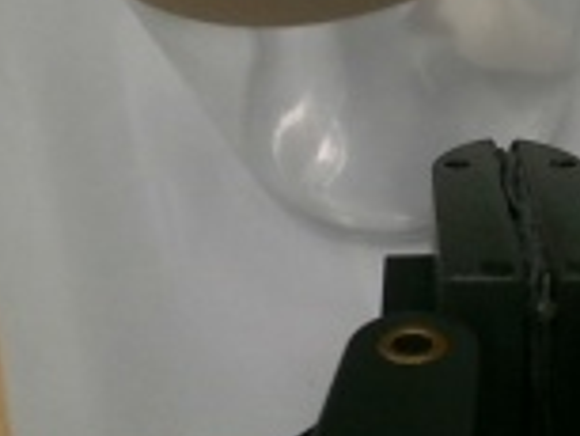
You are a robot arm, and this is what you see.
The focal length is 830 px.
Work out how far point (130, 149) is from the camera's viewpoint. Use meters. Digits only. 0.202
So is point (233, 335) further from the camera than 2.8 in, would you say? yes
